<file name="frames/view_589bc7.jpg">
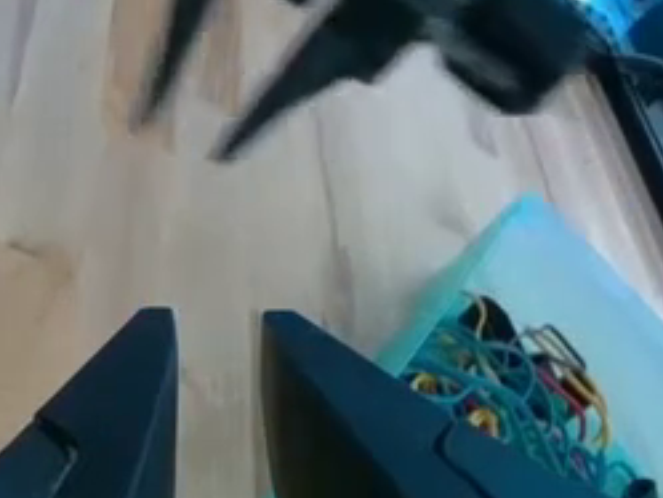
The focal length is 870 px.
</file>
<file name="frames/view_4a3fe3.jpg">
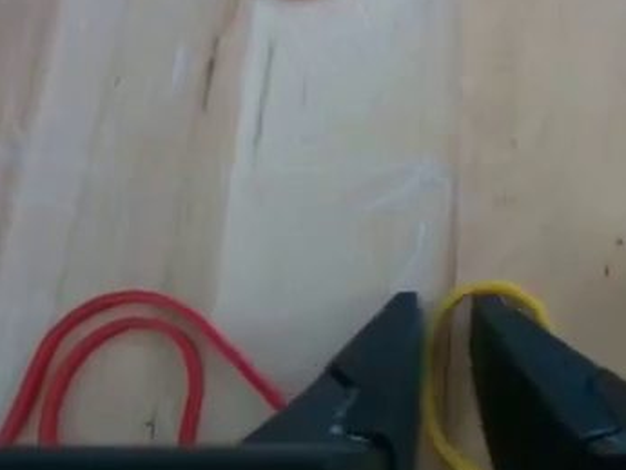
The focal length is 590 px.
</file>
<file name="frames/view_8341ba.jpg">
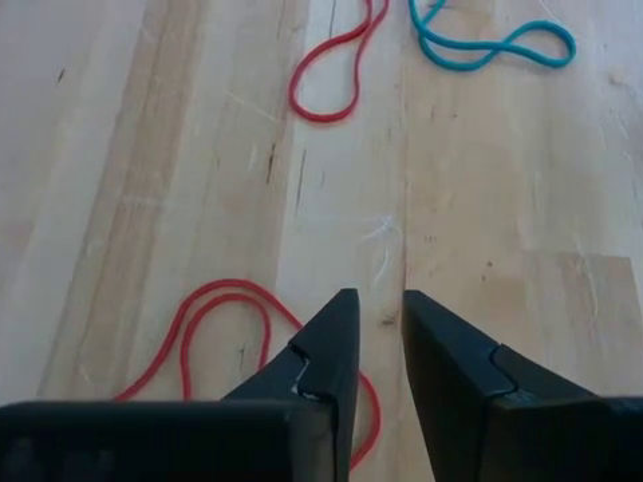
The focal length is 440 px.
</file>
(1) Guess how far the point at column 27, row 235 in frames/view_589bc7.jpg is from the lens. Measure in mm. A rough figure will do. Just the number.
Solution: 353
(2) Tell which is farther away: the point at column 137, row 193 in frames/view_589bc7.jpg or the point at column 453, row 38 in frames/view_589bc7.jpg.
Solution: point at column 137, row 193 in frames/view_589bc7.jpg
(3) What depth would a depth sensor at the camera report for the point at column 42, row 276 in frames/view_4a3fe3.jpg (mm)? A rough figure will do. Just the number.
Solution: 101
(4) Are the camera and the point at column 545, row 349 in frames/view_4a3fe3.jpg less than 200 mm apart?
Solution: yes
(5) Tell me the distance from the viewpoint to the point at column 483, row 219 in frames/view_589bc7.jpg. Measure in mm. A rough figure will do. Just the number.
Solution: 594
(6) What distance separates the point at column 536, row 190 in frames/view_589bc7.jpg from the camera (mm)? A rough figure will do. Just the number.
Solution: 660
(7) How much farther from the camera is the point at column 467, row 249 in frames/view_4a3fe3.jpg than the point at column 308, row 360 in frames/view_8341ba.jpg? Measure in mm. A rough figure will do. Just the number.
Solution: 21
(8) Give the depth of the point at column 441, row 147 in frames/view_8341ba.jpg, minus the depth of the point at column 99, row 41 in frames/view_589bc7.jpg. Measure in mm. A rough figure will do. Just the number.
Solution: -275
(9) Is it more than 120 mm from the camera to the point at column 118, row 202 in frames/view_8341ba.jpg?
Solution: yes
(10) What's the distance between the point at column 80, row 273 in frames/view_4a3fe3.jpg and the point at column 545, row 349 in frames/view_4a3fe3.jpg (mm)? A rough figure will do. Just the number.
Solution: 72
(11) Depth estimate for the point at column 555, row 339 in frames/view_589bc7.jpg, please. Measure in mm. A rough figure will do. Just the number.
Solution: 517
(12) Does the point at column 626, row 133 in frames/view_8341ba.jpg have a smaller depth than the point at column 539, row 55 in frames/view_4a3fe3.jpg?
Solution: no
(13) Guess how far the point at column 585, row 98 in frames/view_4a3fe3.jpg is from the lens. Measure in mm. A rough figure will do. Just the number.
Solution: 94
